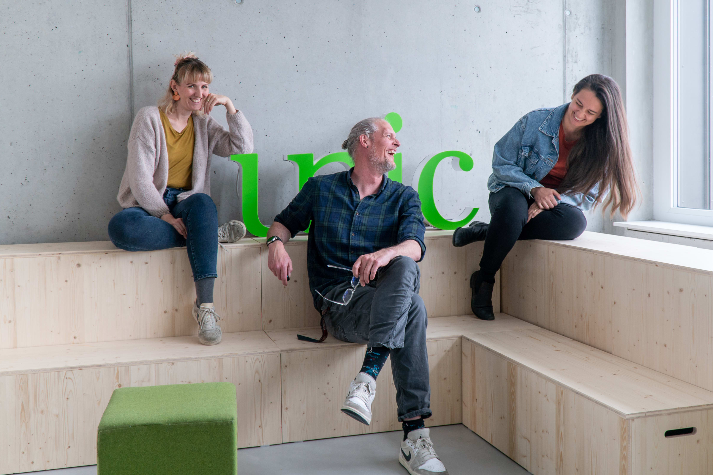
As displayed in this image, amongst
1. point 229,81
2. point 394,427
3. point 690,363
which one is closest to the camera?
point 690,363

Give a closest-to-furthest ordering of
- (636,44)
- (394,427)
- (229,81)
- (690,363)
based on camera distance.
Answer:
(690,363), (394,427), (229,81), (636,44)

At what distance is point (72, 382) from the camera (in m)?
2.47

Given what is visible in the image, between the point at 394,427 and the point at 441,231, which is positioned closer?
the point at 394,427

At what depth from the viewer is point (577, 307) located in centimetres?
280

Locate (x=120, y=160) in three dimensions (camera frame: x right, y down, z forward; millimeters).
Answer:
(-1180, -384, 3271)

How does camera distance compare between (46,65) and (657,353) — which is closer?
(657,353)

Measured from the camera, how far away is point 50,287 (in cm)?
278

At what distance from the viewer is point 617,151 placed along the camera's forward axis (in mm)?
2995

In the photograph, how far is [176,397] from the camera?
195 centimetres

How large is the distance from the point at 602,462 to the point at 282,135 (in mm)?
2240

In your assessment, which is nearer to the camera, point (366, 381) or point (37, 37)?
point (366, 381)

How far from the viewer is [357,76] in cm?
359

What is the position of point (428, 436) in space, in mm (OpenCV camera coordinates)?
(263, 729, 2396)

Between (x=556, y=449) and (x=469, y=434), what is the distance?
0.58 metres

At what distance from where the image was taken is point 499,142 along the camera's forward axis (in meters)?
3.23

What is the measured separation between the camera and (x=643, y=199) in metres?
3.64

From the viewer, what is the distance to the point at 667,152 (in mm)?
4015

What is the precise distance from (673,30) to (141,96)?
311 centimetres

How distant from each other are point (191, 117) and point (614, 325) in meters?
2.13

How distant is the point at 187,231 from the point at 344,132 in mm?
1153

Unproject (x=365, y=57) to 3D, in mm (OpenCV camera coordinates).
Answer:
(49, -996, 3592)

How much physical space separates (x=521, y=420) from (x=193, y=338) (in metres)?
1.42
